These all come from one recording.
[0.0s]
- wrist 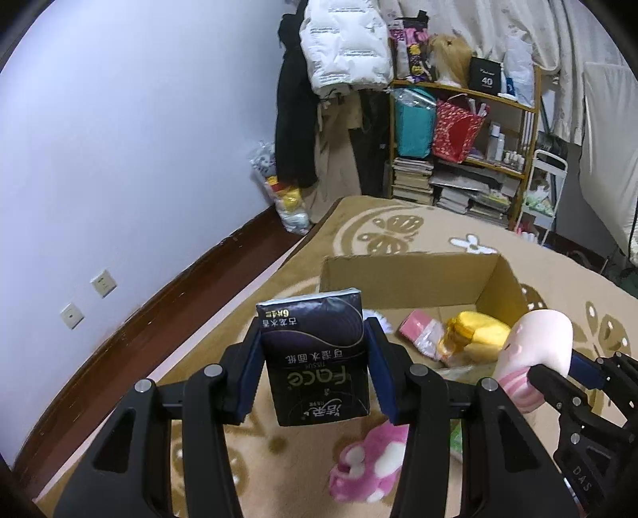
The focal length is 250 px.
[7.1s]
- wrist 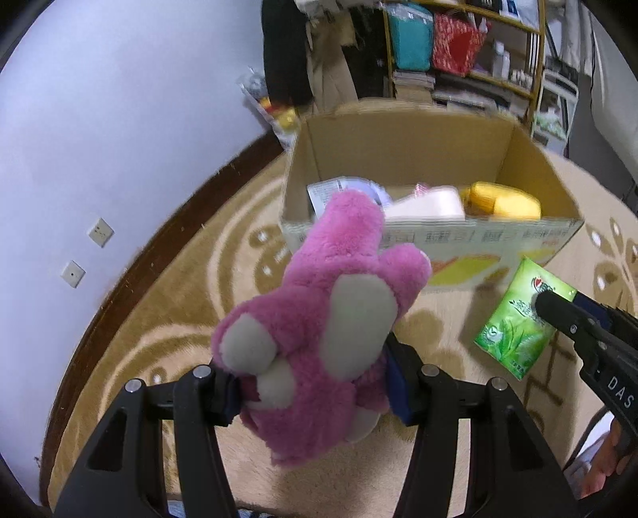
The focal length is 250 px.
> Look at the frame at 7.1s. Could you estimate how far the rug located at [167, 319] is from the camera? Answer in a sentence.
The rug located at [167, 319] has a depth from the camera of 27.2 centimetres.
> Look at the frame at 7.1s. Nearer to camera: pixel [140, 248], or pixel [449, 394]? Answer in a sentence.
From the camera's viewpoint, the closer of pixel [140, 248] and pixel [449, 394] is pixel [449, 394].
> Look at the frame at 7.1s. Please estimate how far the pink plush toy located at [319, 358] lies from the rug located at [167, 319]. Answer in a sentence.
The Euclidean distance from the pink plush toy located at [319, 358] to the rug located at [167, 319] measures 27.3 centimetres.
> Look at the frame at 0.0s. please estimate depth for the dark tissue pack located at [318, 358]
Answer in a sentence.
The camera is separated from the dark tissue pack located at [318, 358] by 10.3 centimetres.
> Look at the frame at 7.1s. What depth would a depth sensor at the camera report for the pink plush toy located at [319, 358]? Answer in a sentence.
The pink plush toy located at [319, 358] is at a depth of 8.3 centimetres.
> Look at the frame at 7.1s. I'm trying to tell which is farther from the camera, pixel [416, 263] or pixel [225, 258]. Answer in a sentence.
As for pixel [416, 263] and pixel [225, 258], the farther away is pixel [225, 258].
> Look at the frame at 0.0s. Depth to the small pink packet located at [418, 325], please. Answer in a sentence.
Measured from the camera, the small pink packet located at [418, 325] is 30.2 centimetres away.
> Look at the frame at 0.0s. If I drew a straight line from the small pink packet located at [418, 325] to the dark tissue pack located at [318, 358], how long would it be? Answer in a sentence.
The dark tissue pack located at [318, 358] lies at a distance from the small pink packet located at [418, 325] of about 24.6 centimetres.
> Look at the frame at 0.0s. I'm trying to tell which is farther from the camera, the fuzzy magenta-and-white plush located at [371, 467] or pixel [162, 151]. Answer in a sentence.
From the camera's viewpoint, the farther of the fuzzy magenta-and-white plush located at [371, 467] and pixel [162, 151] is pixel [162, 151].
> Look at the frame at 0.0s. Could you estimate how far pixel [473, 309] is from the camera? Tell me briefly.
Pixel [473, 309] has a depth from the camera of 34.0 centimetres.
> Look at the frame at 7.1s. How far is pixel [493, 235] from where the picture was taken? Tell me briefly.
Pixel [493, 235] has a depth from the camera of 14.2 centimetres.
